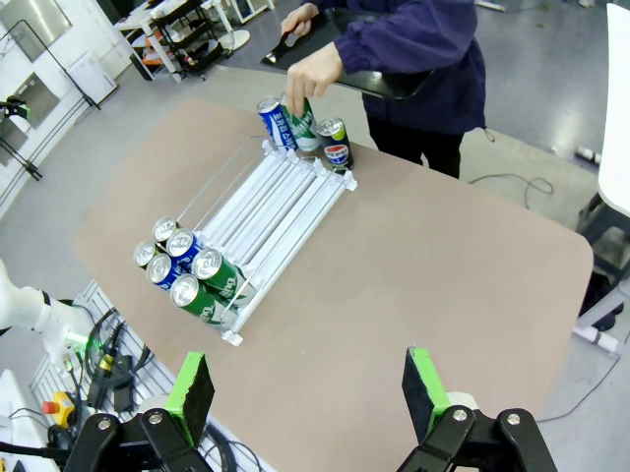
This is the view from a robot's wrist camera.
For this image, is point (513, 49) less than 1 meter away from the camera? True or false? false
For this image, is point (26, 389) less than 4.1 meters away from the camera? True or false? true
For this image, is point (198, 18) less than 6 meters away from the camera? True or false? true
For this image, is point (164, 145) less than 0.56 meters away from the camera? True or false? false
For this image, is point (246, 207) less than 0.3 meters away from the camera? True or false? false
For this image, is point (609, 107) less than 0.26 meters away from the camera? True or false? false
